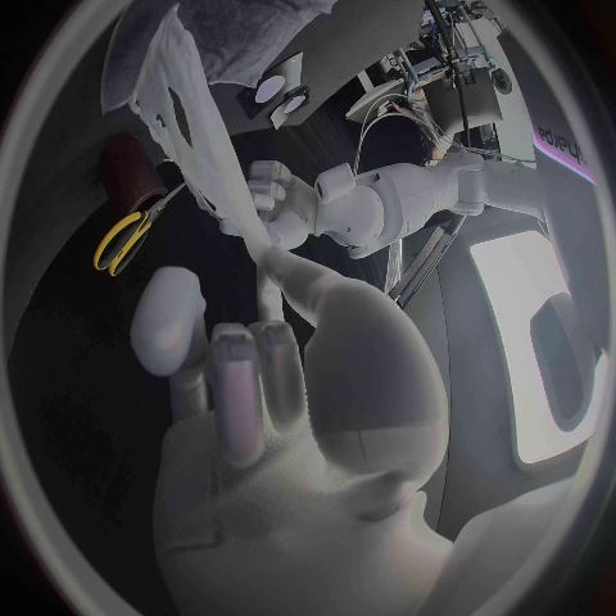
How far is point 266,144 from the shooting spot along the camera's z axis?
93.0 cm

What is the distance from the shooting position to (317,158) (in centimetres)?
127.1

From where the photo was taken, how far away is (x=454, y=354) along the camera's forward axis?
3.784 ft

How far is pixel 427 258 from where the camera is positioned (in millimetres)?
640

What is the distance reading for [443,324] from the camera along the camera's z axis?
1.34 m

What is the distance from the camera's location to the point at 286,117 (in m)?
0.49
